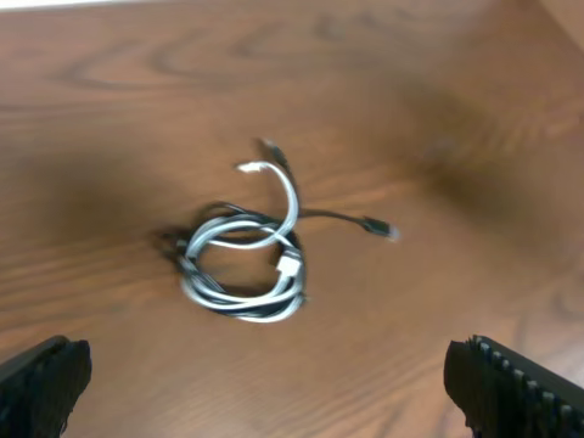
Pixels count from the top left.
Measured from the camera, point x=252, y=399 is 12.8 inches away.
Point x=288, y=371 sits 13.5 inches from the camera.
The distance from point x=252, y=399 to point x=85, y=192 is 9.2 inches.
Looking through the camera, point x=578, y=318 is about 19.1 inches away.
